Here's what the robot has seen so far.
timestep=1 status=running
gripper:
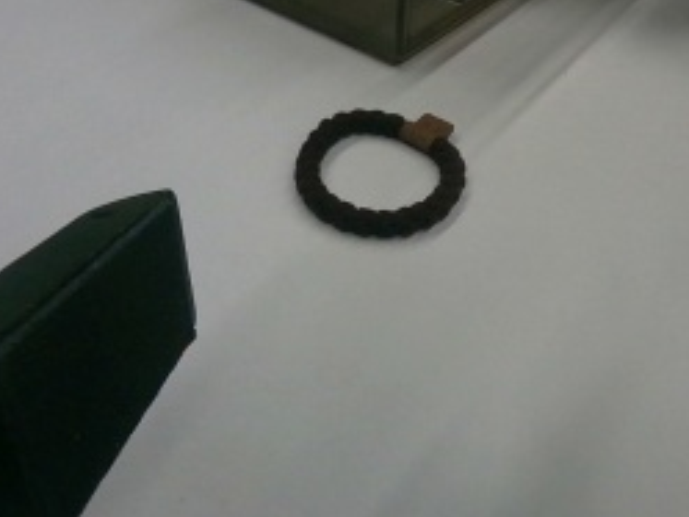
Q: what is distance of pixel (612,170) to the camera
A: Roughly 21.2 cm.
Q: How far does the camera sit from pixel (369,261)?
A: Roughly 18.8 cm.
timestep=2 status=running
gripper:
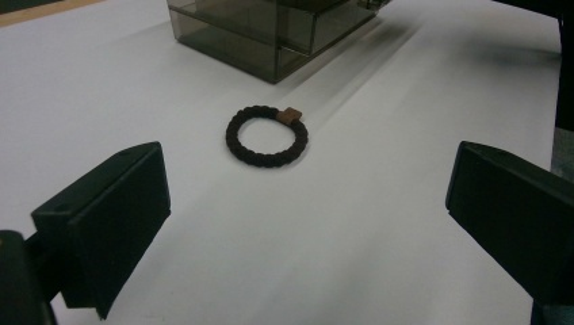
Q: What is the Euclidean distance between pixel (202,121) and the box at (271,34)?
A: Roughly 8.8 cm.
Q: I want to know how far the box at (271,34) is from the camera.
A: Roughly 23.4 cm.
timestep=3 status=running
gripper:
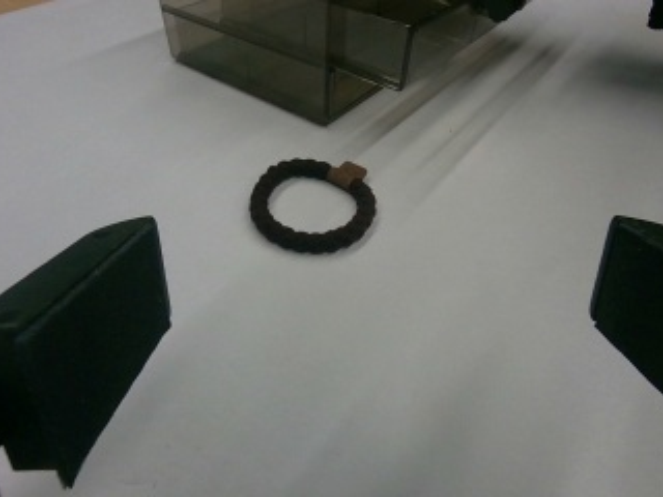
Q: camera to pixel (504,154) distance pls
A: Roughly 25.5 cm.
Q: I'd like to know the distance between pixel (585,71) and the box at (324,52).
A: Roughly 22.8 cm.
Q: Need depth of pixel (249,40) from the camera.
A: Roughly 25.7 cm.
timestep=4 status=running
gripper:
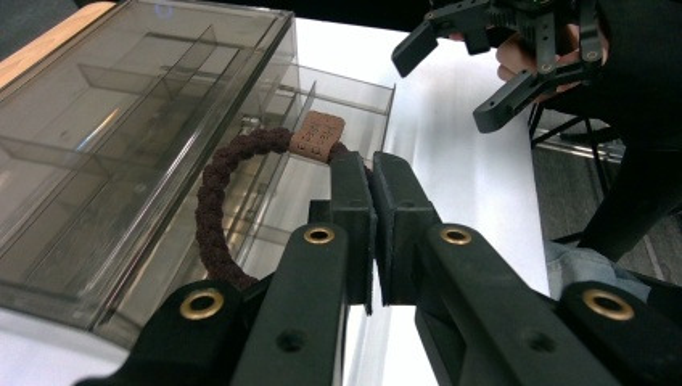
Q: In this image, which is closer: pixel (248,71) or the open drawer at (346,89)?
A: Pixel (248,71).
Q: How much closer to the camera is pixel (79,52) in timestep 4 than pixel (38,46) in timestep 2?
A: 4.6 cm.
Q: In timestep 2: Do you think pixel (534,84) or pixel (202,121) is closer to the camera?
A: Pixel (202,121).
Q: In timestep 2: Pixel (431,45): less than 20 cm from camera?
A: No.
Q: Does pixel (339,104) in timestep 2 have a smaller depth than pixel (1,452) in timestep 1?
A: No.
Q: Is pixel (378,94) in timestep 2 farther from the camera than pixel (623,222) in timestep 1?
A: Yes.
